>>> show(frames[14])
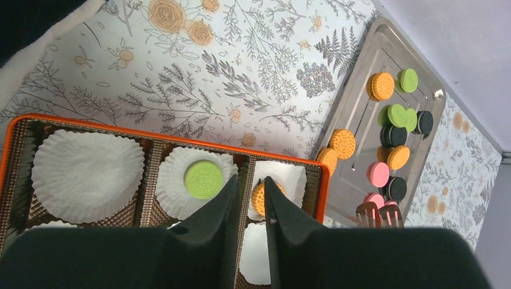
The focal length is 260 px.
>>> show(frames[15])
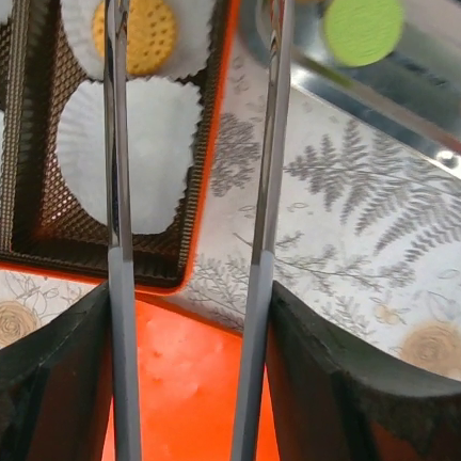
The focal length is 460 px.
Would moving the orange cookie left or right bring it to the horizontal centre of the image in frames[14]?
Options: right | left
left
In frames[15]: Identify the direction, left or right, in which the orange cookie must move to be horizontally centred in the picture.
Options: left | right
right
